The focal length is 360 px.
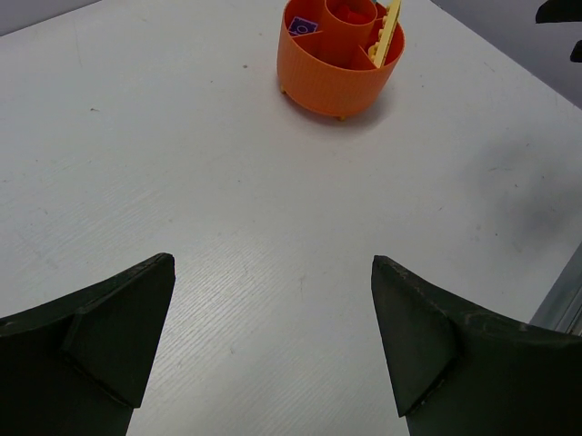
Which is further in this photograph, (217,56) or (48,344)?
(217,56)

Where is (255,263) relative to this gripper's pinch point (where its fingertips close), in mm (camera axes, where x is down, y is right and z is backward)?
(28, -26, -232)

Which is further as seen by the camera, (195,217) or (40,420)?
(195,217)

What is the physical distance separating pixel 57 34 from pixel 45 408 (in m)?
0.557

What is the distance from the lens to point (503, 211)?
462mm

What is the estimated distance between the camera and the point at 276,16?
0.557 meters

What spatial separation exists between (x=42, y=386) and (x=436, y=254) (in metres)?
0.416

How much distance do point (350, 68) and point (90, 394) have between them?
0.447 meters

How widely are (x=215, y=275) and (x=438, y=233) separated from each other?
27.0cm

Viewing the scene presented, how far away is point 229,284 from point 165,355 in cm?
8.9

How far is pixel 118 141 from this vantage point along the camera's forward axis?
420 mm

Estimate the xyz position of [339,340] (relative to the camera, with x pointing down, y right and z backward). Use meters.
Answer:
(0.120, 0.056, -0.361)

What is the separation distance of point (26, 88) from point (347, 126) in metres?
0.405

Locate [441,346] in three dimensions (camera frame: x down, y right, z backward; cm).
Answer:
(2.9, 3.6, -8.2)

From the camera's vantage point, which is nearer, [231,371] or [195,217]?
[231,371]

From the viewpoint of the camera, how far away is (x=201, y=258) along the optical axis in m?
0.375

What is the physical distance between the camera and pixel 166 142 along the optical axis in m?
0.429

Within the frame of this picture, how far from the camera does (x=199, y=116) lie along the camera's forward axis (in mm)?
452

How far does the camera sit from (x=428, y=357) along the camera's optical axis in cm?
8.9

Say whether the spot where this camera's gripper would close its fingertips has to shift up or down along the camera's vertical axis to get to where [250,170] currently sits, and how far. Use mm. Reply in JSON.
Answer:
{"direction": "up", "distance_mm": 78}

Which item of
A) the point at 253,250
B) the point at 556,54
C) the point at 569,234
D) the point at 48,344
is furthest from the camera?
the point at 556,54

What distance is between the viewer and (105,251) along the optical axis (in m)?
0.363

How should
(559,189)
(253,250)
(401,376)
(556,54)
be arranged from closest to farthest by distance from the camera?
(401,376), (253,250), (559,189), (556,54)

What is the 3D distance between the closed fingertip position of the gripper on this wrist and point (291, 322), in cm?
22.8

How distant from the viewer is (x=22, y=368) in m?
0.065

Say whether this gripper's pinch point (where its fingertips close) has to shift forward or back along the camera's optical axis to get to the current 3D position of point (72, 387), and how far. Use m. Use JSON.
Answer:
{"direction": "back", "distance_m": 0.069}

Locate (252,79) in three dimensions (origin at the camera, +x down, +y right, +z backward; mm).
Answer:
(-197, -44, -493)
